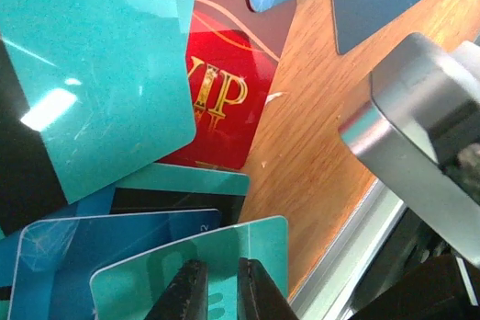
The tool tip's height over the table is 1.5 cm.
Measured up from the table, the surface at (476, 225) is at 6.2 cm.
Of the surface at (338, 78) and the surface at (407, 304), the surface at (338, 78) is lower.
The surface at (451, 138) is 5.6 cm above the table.
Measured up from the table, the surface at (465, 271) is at 5.6 cm.
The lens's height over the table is 7.4 cm.
